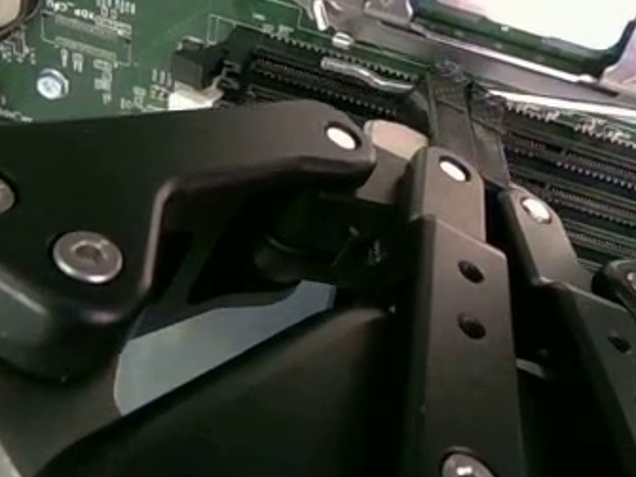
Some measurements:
nearer to lens (point x=219, y=234 / point x=192, y=29)	point x=219, y=234
point x=283, y=25 camera range (centimeters)	16.0
point x=467, y=225 depth estimate (centimeters)	10.3
depth at point x=16, y=107 (centimeters)	19.5
